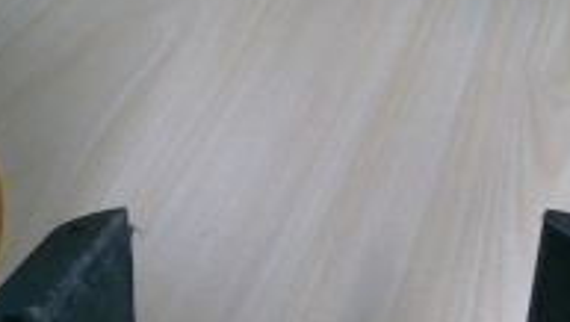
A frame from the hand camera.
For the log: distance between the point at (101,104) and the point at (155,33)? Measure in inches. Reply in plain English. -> The real-world distance between the point at (101,104) and the point at (155,33) is approximately 1.8 inches.
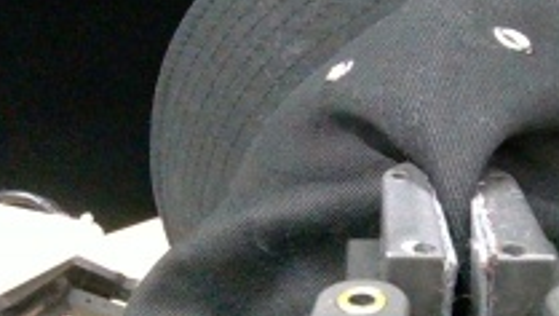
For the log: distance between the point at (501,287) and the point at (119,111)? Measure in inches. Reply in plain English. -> The real-world distance between the point at (501,287) and the point at (119,111) is approximately 50.1 inches.
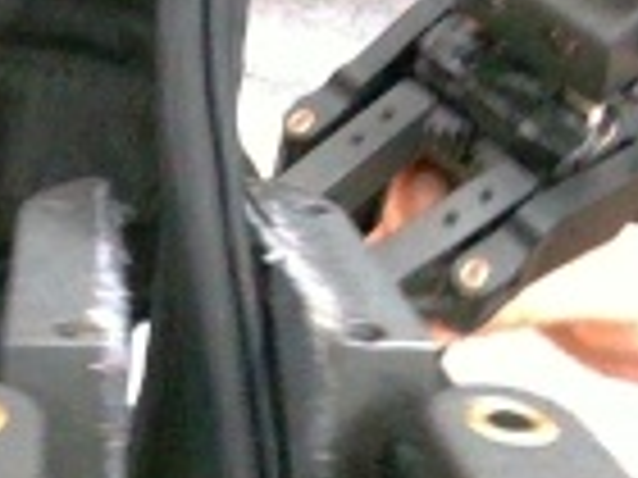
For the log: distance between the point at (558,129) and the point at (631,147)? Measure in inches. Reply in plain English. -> The real-world distance between the point at (558,129) and the point at (631,147) is approximately 0.6 inches.
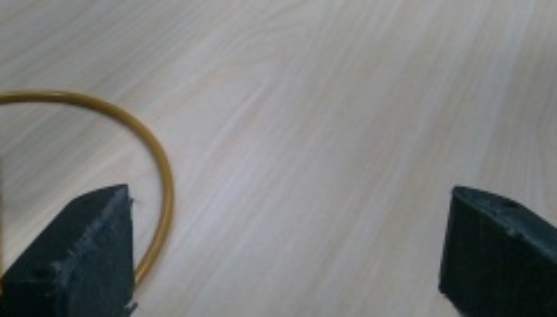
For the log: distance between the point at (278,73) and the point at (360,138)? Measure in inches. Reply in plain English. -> The real-world distance between the point at (278,73) and the point at (360,138) is approximately 2.6 inches.
